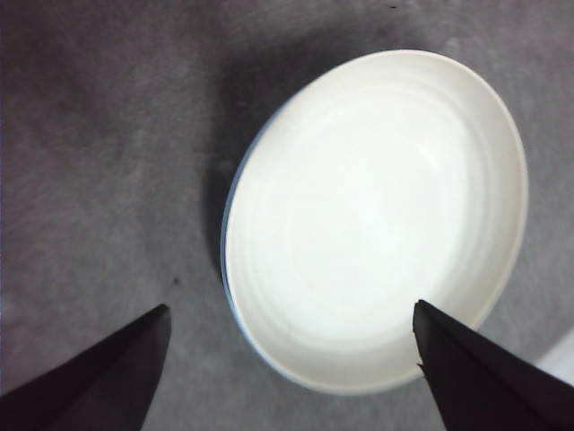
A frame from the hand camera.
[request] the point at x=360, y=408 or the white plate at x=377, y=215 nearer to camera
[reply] The white plate at x=377, y=215
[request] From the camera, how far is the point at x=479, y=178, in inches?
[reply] 11.1 in
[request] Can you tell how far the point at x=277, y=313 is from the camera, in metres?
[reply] 0.244 m
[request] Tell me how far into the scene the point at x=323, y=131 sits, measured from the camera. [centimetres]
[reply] 23.0 cm
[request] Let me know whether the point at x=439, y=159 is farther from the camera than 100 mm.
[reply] Yes
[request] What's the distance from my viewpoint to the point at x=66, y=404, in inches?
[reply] 3.0 in
